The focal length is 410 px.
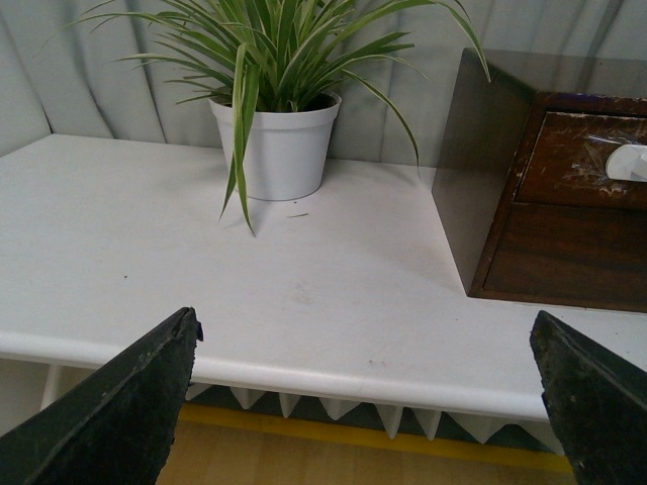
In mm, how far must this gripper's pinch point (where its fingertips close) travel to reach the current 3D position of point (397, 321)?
289

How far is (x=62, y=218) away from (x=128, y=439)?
20.69 inches

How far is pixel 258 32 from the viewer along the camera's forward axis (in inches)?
17.25

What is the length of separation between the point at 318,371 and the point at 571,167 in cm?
26.5

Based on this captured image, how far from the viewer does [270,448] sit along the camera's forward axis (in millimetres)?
930

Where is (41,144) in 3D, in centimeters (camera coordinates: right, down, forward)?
(-49.3, -18.1, 70.0)

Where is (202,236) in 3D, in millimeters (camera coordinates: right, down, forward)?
(-144, -14, 483)

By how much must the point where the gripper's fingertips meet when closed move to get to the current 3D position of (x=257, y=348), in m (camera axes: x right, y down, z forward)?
(-0.066, 0.067, 0.242)

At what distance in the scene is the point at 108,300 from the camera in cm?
38.4

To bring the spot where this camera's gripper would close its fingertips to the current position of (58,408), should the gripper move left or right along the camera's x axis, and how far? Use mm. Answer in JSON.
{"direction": "left", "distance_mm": 54}

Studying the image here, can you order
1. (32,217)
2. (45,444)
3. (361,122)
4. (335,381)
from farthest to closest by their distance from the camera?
(361,122), (32,217), (335,381), (45,444)

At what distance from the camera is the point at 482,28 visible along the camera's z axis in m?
0.552

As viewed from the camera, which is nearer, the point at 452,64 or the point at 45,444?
the point at 45,444

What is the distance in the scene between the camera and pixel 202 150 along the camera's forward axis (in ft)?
2.376

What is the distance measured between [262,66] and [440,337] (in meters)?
0.364

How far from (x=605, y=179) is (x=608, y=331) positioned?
0.151 meters

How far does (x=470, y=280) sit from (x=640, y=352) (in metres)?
0.159

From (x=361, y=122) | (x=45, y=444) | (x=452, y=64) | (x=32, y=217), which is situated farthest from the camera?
(x=361, y=122)

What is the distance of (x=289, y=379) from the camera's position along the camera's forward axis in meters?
0.323

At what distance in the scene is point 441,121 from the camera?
2.069 ft

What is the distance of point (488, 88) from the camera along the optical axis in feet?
1.321

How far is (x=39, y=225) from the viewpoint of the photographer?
19.11 inches

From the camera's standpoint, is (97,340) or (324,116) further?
(324,116)

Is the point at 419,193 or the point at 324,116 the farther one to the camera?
the point at 419,193

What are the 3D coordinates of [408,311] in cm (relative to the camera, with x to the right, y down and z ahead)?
(8.3, 6.2, 39.3)

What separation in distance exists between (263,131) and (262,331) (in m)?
0.256

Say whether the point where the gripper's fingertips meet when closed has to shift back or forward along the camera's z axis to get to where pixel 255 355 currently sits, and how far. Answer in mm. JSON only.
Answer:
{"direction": "forward", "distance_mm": 235}
